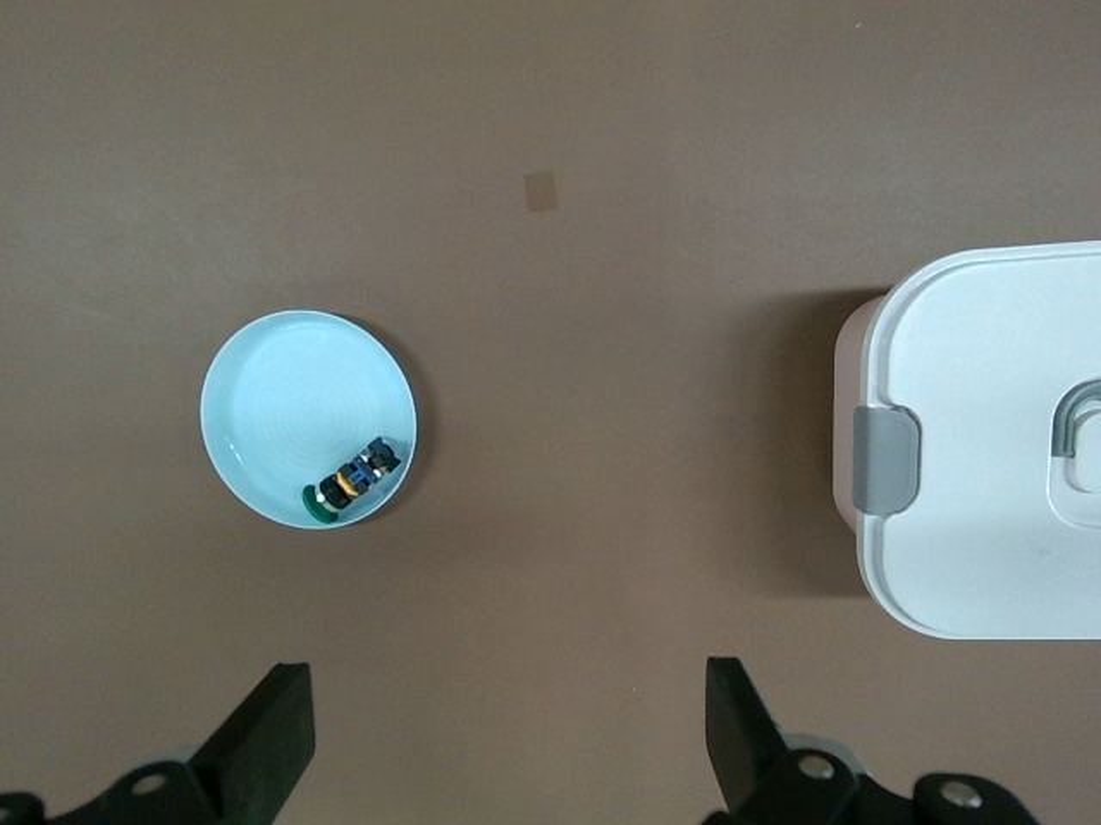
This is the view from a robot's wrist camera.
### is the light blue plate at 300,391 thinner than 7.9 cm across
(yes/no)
no

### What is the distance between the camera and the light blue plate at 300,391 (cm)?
56.0 cm

